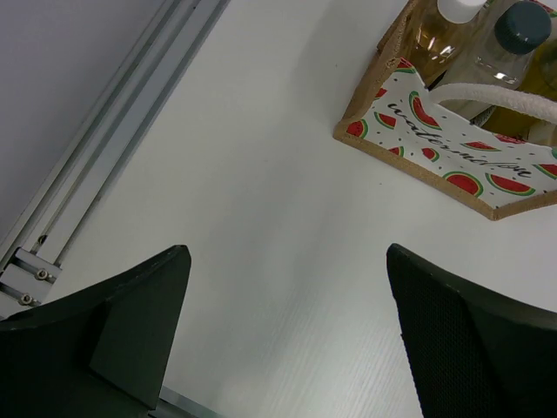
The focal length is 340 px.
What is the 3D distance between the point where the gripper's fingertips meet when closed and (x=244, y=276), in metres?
0.23

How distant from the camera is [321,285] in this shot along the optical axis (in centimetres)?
37.6

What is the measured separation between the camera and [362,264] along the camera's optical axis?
0.38 meters

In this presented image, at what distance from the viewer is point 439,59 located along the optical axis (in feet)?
0.90

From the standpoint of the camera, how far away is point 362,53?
42.8 centimetres

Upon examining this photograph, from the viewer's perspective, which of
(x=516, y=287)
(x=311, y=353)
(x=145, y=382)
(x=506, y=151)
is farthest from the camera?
(x=516, y=287)

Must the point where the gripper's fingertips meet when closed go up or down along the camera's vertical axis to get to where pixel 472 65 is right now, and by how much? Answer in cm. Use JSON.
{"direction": "up", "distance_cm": 13.0}

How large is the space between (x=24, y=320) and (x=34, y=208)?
0.39 metres

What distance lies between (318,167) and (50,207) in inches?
12.20

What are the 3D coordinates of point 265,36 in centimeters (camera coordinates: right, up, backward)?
(-2.2, 21.7, -42.3)

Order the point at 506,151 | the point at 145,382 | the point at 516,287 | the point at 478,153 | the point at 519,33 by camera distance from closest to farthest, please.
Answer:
1. the point at 145,382
2. the point at 519,33
3. the point at 506,151
4. the point at 478,153
5. the point at 516,287

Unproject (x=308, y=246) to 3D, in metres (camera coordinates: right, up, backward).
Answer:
(0.029, -0.042, -0.382)

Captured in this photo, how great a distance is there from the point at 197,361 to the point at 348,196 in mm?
243

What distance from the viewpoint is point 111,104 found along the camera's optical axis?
40.4cm

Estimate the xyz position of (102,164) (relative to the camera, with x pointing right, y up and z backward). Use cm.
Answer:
(-20.8, 5.2, -38.9)

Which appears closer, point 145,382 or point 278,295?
point 145,382

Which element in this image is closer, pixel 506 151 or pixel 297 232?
pixel 506 151

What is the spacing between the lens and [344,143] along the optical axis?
40.6 cm

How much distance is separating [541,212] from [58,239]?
0.56 metres

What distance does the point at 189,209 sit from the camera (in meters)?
0.38

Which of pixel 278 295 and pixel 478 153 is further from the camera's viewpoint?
pixel 278 295

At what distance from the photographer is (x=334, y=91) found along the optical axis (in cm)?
41.6

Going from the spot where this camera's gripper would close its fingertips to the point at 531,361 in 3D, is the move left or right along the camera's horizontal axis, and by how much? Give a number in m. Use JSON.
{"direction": "right", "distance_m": 0.043}

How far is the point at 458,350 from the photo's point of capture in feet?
0.28

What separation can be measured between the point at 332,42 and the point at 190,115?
20.1 cm

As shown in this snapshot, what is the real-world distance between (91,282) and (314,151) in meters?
0.28

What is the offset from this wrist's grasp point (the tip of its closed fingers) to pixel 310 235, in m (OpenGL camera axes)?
(0.030, -0.010, -0.235)
